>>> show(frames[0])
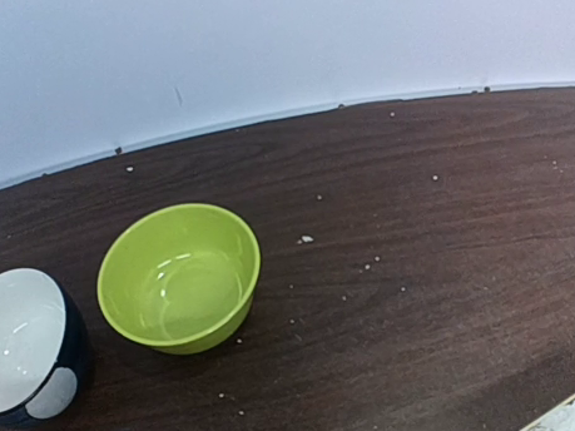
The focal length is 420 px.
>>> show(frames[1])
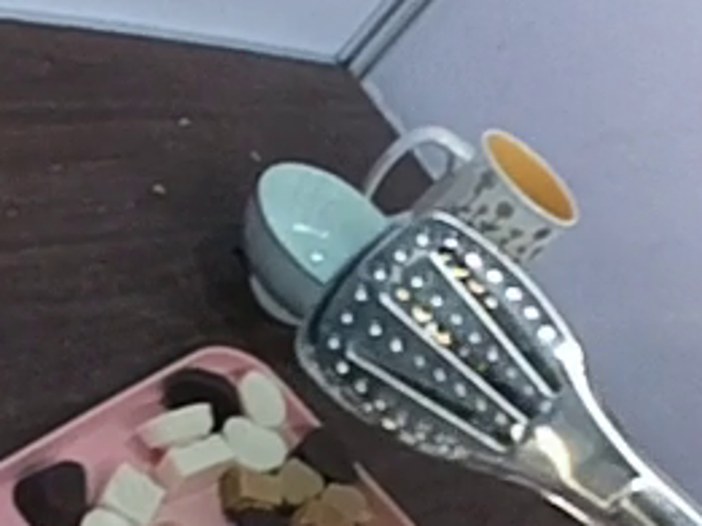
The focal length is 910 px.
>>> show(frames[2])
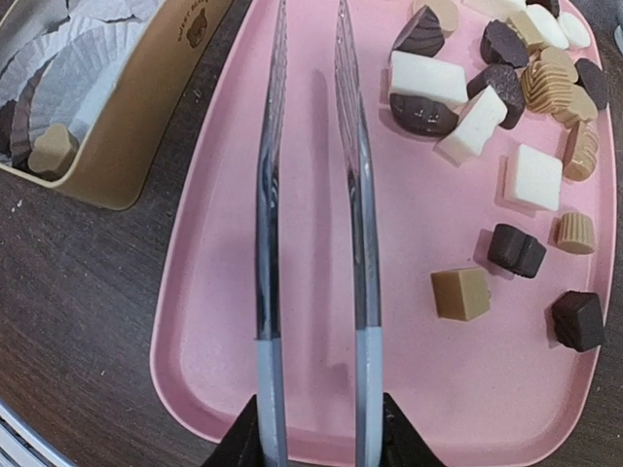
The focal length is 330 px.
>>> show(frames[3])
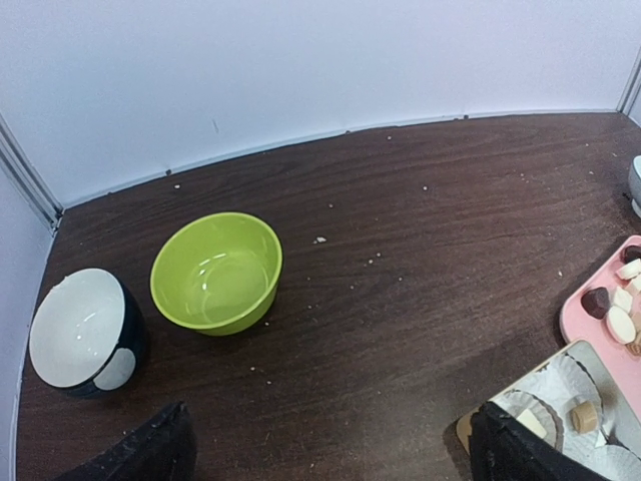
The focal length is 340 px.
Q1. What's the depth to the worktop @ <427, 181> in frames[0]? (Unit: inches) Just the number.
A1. 14.8

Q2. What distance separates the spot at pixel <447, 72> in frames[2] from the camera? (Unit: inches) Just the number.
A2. 5.2

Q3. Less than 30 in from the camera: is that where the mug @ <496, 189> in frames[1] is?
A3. Yes

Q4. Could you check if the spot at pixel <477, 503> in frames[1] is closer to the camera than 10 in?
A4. No

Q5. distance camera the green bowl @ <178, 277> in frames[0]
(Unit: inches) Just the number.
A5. 12.3

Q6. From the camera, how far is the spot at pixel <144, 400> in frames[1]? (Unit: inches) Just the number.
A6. 16.3

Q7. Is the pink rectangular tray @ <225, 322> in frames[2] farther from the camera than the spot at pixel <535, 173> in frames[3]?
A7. No

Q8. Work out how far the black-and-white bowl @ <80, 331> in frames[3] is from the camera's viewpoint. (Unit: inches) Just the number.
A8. 9.9

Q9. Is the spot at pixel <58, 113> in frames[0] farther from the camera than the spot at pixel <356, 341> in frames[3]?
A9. Yes

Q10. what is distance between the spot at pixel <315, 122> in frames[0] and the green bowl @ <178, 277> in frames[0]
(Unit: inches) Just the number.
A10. 9.2

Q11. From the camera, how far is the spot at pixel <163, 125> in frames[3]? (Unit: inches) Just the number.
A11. 15.9

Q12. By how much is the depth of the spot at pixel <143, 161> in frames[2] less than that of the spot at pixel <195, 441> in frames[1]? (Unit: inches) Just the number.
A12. 10.6

